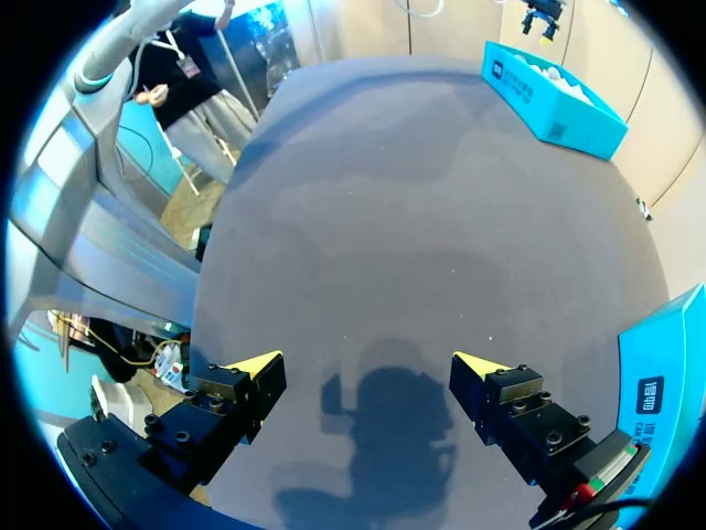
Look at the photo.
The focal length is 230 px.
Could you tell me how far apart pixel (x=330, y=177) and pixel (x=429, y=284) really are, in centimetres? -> 21.9cm
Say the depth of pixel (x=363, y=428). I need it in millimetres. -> It's about 204mm away.
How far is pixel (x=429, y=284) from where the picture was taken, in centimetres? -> About 25.5cm.
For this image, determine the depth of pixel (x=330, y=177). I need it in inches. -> About 13.1in from the camera.
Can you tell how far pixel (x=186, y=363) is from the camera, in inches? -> Looks like 26.4in.
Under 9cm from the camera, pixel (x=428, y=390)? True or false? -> false
